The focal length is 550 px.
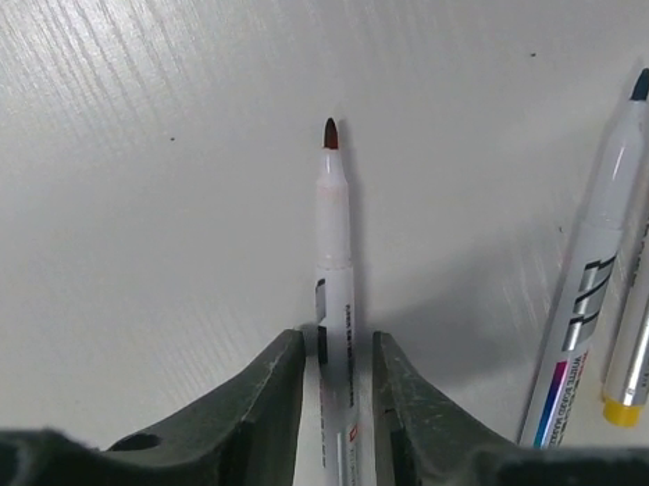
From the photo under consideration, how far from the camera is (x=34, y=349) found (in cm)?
16.0

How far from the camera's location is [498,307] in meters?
0.139

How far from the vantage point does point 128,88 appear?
5.37 inches

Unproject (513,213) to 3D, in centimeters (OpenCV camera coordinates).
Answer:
(4.7, -0.7, 13.3)

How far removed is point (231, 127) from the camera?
136mm

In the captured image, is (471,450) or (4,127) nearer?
(471,450)

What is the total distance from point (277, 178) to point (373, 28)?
4.2cm

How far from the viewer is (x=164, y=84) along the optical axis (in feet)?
0.443

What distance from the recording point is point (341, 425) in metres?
0.151

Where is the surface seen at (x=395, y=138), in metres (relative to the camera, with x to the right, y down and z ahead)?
(0.017, -0.025, 0.131)

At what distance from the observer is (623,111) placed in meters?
0.122

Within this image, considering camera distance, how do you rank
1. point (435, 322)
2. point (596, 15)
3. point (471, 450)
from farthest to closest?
point (435, 322), point (596, 15), point (471, 450)

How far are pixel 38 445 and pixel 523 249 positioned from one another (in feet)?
0.395

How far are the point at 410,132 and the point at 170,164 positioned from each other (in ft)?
0.197

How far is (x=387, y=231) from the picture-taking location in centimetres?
13.8

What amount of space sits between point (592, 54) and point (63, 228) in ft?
0.453

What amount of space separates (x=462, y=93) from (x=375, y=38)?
0.023 m

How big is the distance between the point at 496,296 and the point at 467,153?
38 millimetres

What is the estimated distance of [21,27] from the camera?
0.136 m

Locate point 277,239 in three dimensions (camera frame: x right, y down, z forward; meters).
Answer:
(-0.012, -0.001, 0.142)

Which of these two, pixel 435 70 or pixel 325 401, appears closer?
pixel 435 70

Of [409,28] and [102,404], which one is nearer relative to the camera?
[409,28]

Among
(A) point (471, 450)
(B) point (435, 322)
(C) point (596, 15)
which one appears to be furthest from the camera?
(B) point (435, 322)
